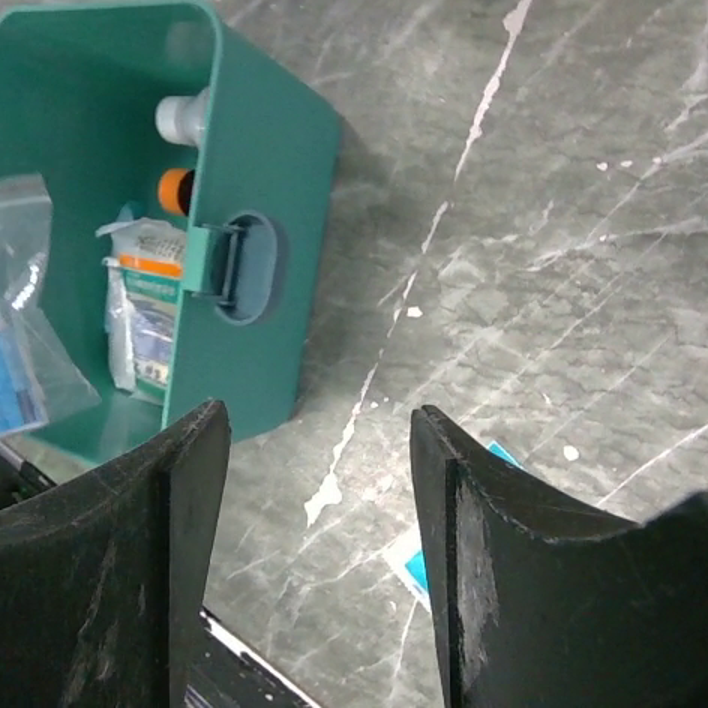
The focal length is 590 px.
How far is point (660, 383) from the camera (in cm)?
28.4
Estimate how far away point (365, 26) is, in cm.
34.3
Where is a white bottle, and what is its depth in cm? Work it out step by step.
Position in the image: (182, 114)
Edges: (179, 143), (183, 96)
Apparent size = sqrt((183 - 179)^2 + (143 - 96)^2) = 47 px
Physical size ≈ 2.7 cm
Distance from the camera = focal length * physical size / apparent size = 590 * 2.7 / 47 = 33.9 cm
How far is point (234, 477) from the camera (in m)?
0.400
